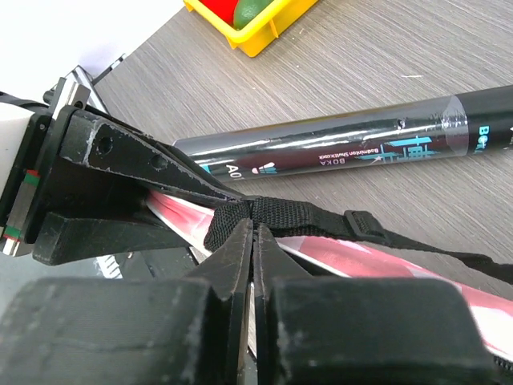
Lateral shift needed to align the end effector with the glossy tube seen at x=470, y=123?
A: 21.1 cm right B: 21.1 cm left
Answer: A
I need the approach-axis distance from the fingertips to the black webbing strap. I need it in centimeters.
Answer: 0.6 cm
How far ahead, along the approach direction, is the glossy tube from the gripper fingers?
A: 16.5 cm B: 10.2 cm C: 6.3 cm
Answer: A
The black webbing strap is on the left or the right of the end effector?
A: right B: left
Answer: A
